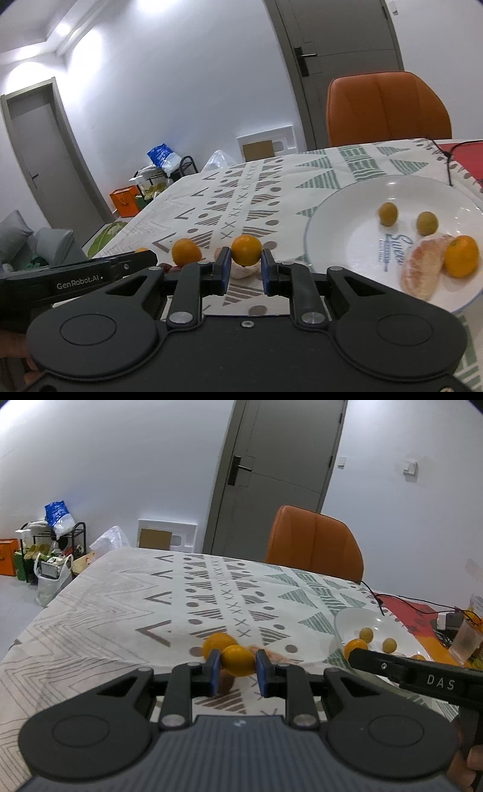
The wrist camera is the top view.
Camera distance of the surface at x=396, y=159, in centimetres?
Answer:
34.9 centimetres
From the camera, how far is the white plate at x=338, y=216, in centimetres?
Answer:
24.5 centimetres
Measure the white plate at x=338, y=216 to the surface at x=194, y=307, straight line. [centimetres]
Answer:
21.9 centimetres
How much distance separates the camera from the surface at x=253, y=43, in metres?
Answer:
1.360 metres
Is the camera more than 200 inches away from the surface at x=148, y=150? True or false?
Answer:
false
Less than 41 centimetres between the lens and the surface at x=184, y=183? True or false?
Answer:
false
